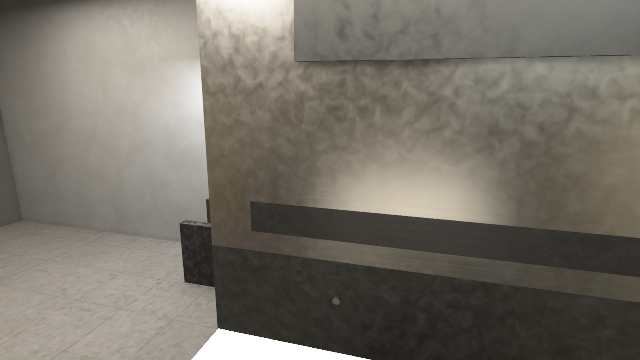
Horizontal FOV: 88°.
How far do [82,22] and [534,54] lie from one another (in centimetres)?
416.6

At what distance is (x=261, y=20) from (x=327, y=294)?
4.090ft

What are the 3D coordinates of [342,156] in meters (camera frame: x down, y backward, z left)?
(-0.099, -1.418, -0.095)

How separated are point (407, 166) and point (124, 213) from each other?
3.698 metres

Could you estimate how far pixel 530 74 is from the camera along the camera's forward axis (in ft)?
3.863

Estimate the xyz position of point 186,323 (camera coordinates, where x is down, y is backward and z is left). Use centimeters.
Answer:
(103.0, -240.5, 95.8)

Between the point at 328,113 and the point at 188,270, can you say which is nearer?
the point at 328,113

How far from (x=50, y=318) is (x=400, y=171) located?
2738 mm

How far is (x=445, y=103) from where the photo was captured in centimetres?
126.9

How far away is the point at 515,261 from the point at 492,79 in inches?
28.03

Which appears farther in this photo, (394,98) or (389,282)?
(389,282)

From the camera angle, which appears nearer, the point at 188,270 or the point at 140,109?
the point at 188,270

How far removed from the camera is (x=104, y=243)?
12.216ft

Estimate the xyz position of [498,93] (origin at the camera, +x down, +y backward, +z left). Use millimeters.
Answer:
(-314, -1216, -648)

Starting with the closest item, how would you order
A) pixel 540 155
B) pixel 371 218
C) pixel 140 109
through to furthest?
pixel 540 155, pixel 371 218, pixel 140 109

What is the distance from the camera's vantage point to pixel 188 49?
325.3 cm

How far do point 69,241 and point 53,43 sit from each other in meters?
2.184

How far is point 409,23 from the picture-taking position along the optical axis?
1224mm

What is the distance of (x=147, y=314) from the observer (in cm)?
250.0

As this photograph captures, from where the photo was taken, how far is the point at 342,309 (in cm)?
157.7

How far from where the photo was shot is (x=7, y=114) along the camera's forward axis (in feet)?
13.305

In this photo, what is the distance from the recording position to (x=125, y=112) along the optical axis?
360.2cm

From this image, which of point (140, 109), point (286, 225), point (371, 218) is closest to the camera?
point (371, 218)
